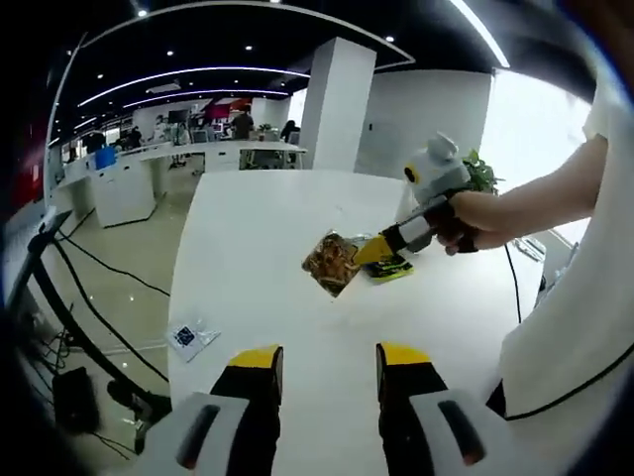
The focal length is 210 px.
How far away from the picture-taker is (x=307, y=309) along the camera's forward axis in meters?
0.285

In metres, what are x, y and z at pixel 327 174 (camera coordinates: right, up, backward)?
(0.005, 0.425, -1.092)

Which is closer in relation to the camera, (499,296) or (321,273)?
(321,273)

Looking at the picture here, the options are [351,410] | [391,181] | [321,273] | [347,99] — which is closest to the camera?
[351,410]

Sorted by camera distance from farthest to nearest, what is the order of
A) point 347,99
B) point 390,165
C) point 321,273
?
point 390,165 → point 347,99 → point 321,273

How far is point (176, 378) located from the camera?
0.153 meters

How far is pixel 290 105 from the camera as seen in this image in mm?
5076

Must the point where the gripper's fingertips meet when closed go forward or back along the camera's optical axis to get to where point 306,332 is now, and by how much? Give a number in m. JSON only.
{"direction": "forward", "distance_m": 0.127}

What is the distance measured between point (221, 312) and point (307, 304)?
0.403 ft

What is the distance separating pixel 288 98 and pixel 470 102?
5.128 m

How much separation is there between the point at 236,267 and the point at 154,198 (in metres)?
2.727

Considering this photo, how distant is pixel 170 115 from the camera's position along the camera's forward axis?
10.328 feet

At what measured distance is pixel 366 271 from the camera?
0.379 meters

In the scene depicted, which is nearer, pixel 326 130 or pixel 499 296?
pixel 499 296

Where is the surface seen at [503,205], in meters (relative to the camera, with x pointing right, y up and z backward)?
(0.202, 0.052, -0.171)

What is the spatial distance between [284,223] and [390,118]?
339.6 cm

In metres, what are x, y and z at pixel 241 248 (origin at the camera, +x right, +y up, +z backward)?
(-0.166, 0.007, -0.384)

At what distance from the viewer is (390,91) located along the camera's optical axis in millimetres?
2709

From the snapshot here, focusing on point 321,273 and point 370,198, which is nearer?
point 321,273

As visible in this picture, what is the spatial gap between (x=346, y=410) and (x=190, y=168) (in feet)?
17.816

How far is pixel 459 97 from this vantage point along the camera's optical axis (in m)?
1.804

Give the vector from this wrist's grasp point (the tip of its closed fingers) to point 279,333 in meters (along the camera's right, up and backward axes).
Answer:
(-0.055, -0.051, -0.118)

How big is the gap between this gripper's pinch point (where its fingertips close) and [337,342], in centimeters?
13.7

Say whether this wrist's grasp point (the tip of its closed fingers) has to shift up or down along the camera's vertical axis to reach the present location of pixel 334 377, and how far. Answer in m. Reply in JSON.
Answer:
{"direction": "down", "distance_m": 0.088}

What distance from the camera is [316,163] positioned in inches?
107.32

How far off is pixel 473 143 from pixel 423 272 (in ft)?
8.555

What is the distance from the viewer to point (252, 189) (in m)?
0.687
